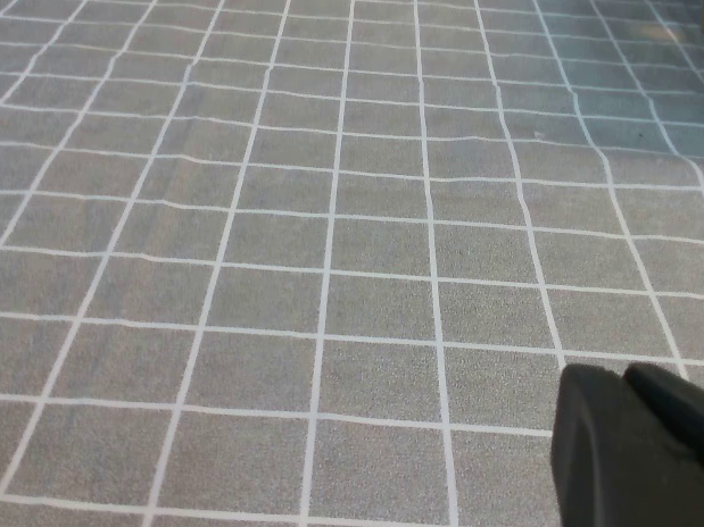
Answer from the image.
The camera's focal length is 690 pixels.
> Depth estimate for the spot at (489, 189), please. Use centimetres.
36.1
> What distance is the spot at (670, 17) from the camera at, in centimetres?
55.3
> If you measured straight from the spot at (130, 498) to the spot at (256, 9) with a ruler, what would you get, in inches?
15.6
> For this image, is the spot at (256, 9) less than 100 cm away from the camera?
Yep.
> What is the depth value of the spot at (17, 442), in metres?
0.235
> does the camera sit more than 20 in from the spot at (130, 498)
Nope.
